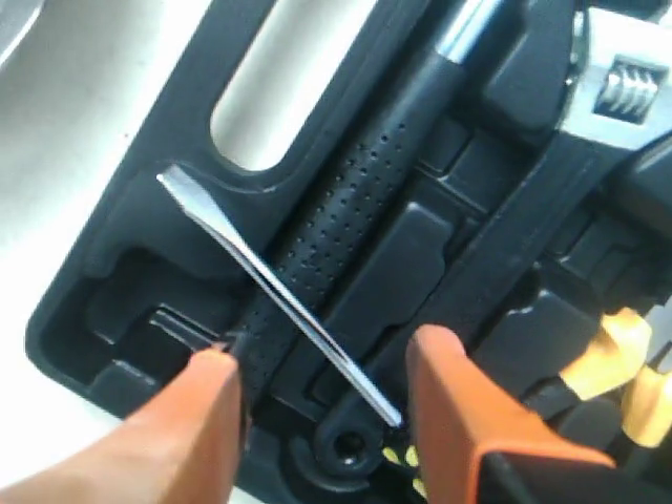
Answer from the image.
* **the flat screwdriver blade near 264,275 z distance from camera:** 0.139 m
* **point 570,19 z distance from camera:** 0.135 m
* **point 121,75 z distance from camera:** 0.158 m
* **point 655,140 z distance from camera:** 0.141 m
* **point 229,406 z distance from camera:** 0.093 m
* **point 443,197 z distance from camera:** 0.148 m
